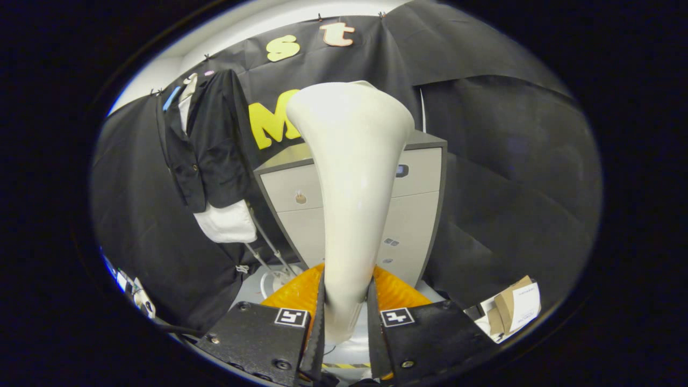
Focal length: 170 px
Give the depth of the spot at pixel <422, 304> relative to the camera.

Approx. 7.2 centimetres

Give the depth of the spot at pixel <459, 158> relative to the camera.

Approx. 26.0 centimetres

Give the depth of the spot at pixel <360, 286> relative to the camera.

Approx. 9.2 centimetres

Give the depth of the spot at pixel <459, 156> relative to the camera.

Approx. 25.8 centimetres

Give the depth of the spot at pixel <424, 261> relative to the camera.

Approx. 20.7 centimetres

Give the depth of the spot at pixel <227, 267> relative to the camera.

Approx. 33.6 centimetres

